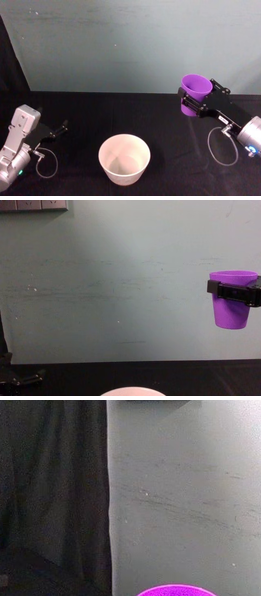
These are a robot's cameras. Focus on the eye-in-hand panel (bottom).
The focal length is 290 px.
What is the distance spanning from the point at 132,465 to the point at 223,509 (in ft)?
1.127

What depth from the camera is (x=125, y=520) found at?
1.021 metres

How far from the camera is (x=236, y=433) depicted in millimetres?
713

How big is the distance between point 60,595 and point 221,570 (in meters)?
0.431

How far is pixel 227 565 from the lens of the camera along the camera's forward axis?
0.772 meters

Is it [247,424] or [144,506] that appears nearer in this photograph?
[247,424]

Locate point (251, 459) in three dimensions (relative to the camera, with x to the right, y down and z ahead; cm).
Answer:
(29.7, -9.4, 69.3)

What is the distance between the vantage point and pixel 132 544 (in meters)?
1.014

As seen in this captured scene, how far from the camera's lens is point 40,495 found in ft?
3.111

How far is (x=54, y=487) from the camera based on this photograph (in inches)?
37.99

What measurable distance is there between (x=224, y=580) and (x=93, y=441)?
23.89 inches

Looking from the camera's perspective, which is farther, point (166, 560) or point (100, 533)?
point (100, 533)

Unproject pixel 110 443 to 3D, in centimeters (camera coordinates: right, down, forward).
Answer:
(-6.7, -18.6, 102.9)

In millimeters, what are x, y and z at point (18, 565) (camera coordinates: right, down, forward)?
(-296, 182, 796)

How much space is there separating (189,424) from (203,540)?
32.8 centimetres

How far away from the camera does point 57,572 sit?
76.6 cm

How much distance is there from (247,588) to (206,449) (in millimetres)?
388

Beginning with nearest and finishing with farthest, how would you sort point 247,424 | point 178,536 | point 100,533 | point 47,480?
point 247,424 < point 178,536 < point 47,480 < point 100,533

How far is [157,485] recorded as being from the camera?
90.4 cm

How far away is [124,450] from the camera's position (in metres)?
0.987

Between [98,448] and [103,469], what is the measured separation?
2.91 inches

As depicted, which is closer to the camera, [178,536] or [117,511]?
[178,536]

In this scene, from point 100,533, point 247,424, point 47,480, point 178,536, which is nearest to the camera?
point 247,424
